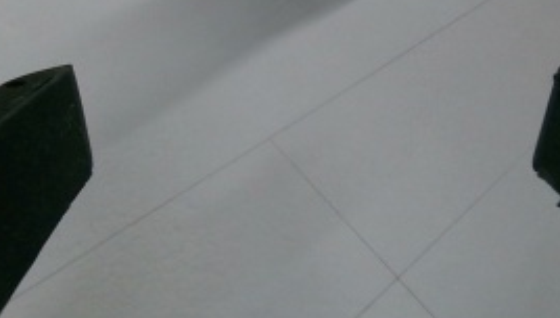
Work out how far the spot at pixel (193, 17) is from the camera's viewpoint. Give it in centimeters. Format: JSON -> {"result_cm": 28.2}
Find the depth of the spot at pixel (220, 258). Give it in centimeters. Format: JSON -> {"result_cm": 20.5}
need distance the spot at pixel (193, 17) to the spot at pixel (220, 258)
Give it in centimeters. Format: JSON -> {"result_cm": 15.6}
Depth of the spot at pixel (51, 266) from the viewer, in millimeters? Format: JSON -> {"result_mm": 196}
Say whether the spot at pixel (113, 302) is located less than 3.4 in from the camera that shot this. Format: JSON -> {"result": false}
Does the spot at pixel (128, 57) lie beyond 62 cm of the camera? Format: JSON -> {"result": false}
